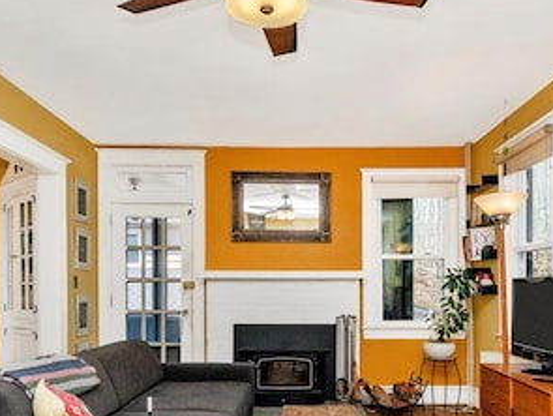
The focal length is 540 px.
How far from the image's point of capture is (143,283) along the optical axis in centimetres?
542

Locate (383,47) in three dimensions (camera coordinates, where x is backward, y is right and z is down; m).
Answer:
(-3.32, 0.63, -0.91)

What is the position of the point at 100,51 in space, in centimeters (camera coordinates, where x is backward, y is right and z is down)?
(-346, -105, -91)

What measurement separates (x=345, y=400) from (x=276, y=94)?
2850mm

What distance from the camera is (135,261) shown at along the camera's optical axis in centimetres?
546

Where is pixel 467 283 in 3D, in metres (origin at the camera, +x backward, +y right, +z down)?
(-4.85, 1.76, 0.72)

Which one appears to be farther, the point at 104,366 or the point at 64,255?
the point at 64,255

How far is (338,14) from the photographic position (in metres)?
2.95

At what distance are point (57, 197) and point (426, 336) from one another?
11.9 ft

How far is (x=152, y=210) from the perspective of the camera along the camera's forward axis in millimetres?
5512

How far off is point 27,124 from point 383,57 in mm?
2613

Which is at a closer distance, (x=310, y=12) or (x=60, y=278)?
(x=310, y=12)

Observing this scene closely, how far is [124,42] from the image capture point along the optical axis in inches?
131

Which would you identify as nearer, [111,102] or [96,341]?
[111,102]

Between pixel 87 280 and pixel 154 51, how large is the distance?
2578 mm

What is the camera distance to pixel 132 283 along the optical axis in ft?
17.8

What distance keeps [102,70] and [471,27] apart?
90.5 inches

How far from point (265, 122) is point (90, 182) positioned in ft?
6.09

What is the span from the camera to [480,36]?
3.18 metres

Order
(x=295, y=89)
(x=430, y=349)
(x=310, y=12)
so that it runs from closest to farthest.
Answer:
(x=310, y=12), (x=295, y=89), (x=430, y=349)

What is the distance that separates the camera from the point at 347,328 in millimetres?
5112

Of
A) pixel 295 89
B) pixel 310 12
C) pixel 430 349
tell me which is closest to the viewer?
pixel 310 12

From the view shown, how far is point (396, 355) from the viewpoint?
5.21 metres
